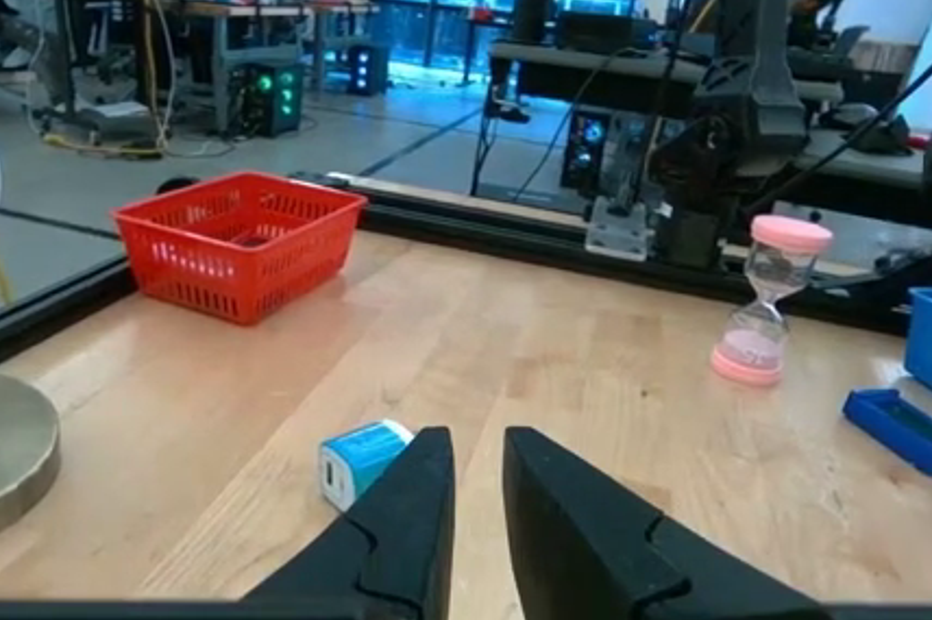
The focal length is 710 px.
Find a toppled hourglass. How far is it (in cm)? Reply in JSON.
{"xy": [789, 240], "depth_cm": 40.3}
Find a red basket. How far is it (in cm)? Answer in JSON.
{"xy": [218, 264], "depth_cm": 42.2}
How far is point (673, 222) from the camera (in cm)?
57.5
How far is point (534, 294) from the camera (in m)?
0.533
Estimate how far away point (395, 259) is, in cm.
57.3
